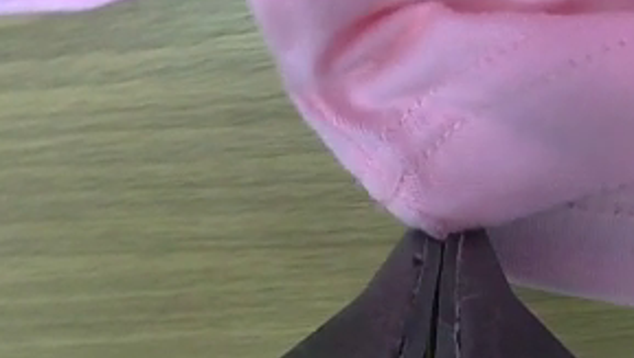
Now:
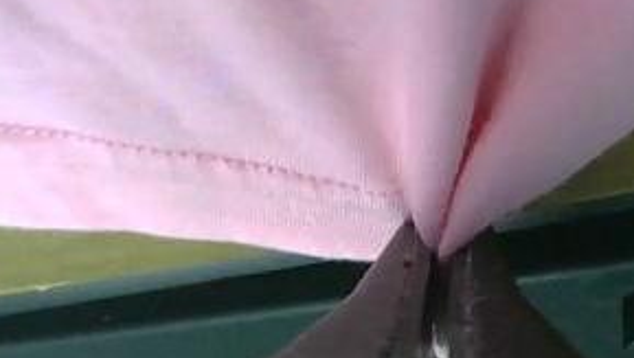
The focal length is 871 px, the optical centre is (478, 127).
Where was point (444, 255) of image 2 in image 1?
on the gripper
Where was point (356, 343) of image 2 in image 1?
on the gripper
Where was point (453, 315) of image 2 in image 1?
on the gripper
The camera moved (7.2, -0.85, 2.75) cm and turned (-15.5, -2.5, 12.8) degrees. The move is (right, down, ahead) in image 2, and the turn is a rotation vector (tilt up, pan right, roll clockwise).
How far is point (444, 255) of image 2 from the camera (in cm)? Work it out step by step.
Same point in image 1: it moves with the camera, so can't triangulate
Estimated depth ≈ 12.5 cm
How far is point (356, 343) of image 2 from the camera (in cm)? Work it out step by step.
Same point in image 1: it moves with the camera, so can't triangulate
Estimated depth ≈ 9.1 cm
